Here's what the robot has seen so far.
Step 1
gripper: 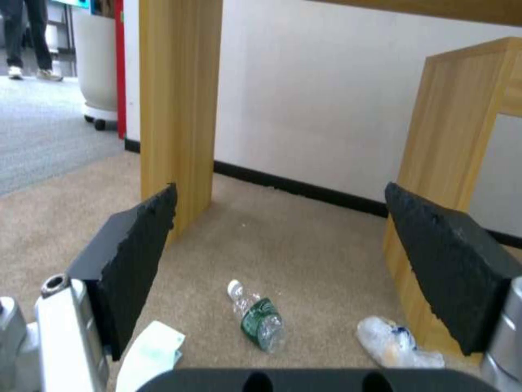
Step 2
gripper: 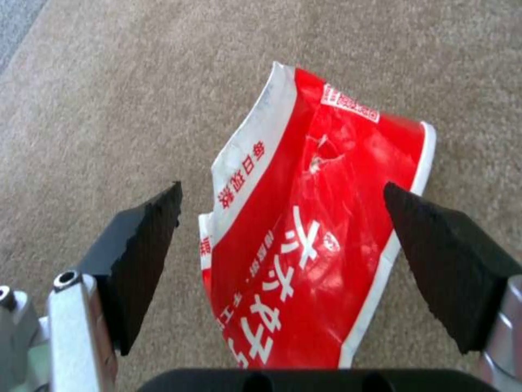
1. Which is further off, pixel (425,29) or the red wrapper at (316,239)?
pixel (425,29)
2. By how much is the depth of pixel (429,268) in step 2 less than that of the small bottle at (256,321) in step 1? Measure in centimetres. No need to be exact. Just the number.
41
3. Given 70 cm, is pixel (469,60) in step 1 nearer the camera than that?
Yes
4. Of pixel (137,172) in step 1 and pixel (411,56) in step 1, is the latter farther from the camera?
No
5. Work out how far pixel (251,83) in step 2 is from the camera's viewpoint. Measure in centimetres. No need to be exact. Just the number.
23
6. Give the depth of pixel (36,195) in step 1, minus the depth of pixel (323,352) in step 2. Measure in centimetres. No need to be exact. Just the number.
72
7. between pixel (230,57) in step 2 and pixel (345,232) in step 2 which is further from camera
pixel (230,57) in step 2
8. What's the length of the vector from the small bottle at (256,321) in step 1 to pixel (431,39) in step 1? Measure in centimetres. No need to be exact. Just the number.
98
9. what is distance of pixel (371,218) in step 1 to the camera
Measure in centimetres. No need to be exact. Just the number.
110
